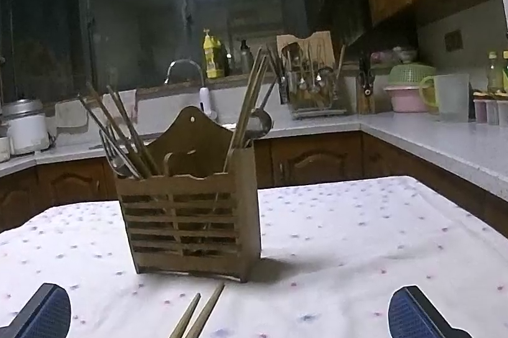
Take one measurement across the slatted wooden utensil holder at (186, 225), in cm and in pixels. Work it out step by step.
Physical span: about 18.7 cm
Edges: (181, 112), (191, 273)
Span in the image = sqrt((191 - 181)^2 + (273 - 112)^2) = 161 px
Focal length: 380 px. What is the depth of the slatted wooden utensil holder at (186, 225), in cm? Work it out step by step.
Distance from the camera = focal length * physical span / span in the image = 380 * 18.7 / 161 = 44.1 cm
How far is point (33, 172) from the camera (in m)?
1.598
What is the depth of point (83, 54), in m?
2.221
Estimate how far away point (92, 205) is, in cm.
80.0
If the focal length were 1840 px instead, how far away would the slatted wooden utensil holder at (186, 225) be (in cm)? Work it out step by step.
Distance from the camera = focal length * physical span / span in the image = 1840 * 18.7 / 161 = 213.7 cm
